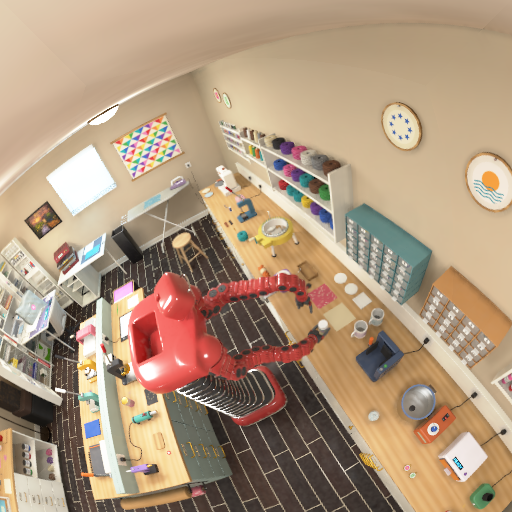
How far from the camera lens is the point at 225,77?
2022mm

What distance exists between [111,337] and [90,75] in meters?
2.30

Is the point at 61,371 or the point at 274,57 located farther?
the point at 61,371

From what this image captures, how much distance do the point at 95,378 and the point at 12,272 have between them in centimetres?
318.4

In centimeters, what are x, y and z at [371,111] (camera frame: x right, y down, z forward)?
(48.9, -61.2, 86.8)

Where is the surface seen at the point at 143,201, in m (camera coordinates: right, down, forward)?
(-1.882, -0.911, 3.863)

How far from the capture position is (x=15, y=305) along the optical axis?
2.80 m

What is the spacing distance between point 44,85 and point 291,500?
252.7 centimetres

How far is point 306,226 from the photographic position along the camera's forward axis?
2.19 metres

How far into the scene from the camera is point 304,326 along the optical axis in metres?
1.60

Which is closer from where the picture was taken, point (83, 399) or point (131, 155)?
point (83, 399)

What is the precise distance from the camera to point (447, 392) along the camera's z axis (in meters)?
1.00

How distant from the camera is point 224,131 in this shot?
297.2 cm

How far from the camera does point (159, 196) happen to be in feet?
11.98

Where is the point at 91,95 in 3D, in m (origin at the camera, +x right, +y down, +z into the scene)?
(-0.336, -0.328, 0.363)

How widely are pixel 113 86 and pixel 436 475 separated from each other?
2.02 meters

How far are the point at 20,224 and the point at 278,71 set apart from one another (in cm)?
450.7

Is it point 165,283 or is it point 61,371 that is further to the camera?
point 61,371

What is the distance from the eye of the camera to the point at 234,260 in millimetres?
3491

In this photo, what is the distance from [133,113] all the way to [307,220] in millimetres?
2993

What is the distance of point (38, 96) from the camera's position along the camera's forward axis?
0.14 meters

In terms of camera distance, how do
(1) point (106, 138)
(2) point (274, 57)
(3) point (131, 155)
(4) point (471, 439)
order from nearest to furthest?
(4) point (471, 439) → (2) point (274, 57) → (1) point (106, 138) → (3) point (131, 155)

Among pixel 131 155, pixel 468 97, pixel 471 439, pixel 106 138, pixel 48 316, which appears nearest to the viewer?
pixel 468 97
